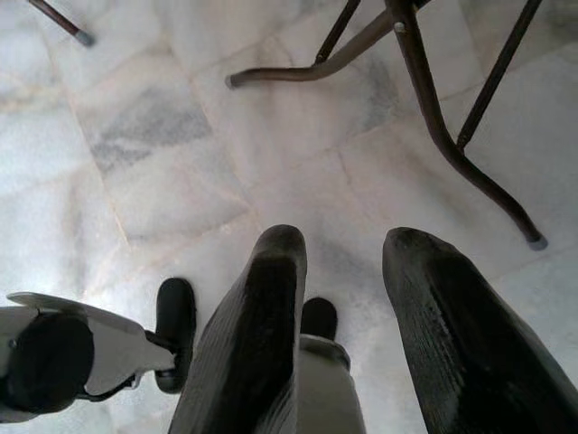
> How far is the grey marble floor tiles located at (163, 136) from where the picture was taken?
[a] 56.0 in
[b] 29.7 in
[c] 105.8 in
[d] 15.7 in
[b]
> Which of point (545, 205) and point (69, 184) is at the front, depth-wise?
[a] point (69, 184)
[b] point (545, 205)
[b]
> Depth to point (154, 364), please.
[a] 20.8 in
[b] 11.6 in
[a]
> What distance is point (280, 156) from the camera at?
[a] 27.9 in
[b] 42.2 in
[a]
> Which sits closer to the camera, point (43, 368) or point (75, 153), in this frame?
[a] point (75, 153)
[b] point (43, 368)
[b]
> Tell me if point (61, 275) is beyond 50 in from the camera.
[a] Yes
[b] No
[b]
